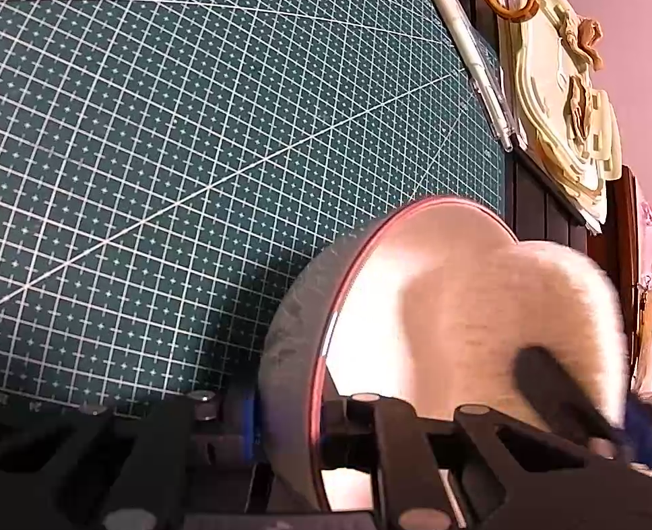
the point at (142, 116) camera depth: 17.1cm
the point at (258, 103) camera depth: 20.9cm
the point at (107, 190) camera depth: 15.9cm
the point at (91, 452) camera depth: 7.6cm
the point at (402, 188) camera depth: 27.0cm
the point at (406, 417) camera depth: 9.8cm
